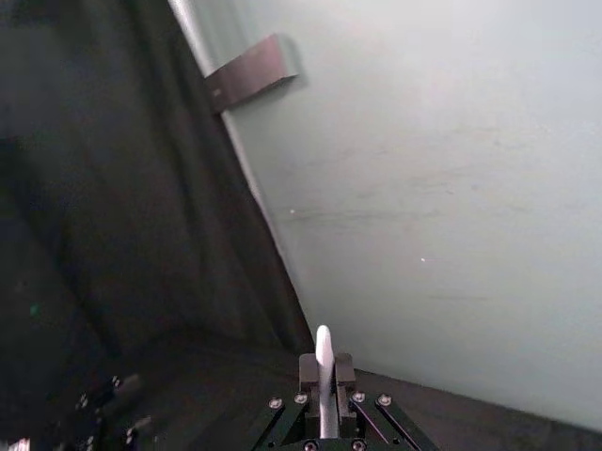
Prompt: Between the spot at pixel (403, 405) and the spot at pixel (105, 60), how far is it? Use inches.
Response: 35.9 in

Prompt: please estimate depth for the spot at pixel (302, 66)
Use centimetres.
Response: 76.6 cm

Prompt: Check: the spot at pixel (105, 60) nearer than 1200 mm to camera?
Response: yes

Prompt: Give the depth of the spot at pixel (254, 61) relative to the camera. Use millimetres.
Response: 792 mm

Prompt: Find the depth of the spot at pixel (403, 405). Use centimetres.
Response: 47.0 cm

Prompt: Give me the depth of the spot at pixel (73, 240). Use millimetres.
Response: 828 mm

